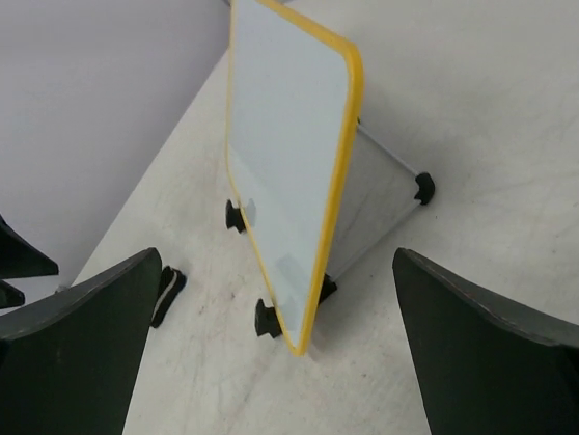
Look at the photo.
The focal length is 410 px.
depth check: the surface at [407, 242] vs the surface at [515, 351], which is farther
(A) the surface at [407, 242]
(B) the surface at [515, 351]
(A) the surface at [407, 242]

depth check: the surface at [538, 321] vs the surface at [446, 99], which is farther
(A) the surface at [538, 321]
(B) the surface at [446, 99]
(B) the surface at [446, 99]

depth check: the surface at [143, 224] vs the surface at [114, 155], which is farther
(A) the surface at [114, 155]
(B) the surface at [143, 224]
(A) the surface at [114, 155]

